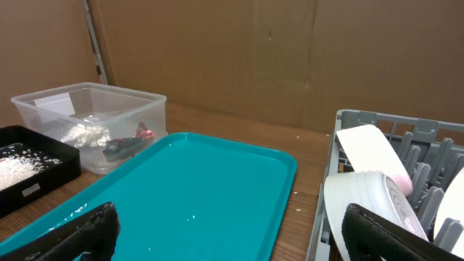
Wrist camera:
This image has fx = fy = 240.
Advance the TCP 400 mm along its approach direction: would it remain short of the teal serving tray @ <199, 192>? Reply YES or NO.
NO.
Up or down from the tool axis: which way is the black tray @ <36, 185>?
Down.
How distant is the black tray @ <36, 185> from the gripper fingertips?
418 mm.
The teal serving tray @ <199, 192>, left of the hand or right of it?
Left.
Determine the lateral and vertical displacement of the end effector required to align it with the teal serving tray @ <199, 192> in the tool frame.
53 mm left, then 184 mm down.
